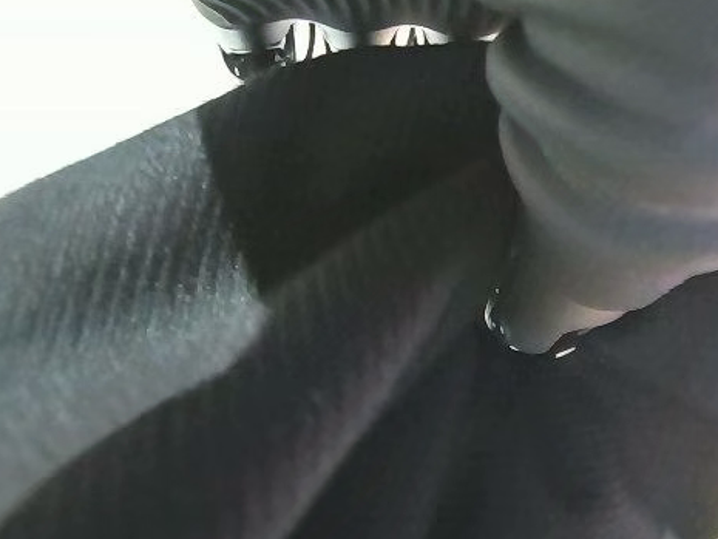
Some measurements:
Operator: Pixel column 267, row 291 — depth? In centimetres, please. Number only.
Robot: 6
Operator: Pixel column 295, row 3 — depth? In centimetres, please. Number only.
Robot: 7
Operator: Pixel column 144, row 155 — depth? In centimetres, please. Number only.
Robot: 6
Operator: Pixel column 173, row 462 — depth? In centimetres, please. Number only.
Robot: 5
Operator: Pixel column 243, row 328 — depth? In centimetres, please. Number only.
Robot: 6
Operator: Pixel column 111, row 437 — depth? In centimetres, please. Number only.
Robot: 5
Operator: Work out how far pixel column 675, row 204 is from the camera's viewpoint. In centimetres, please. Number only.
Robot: 5
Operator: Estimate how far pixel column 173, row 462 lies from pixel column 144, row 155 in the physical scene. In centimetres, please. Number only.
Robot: 4
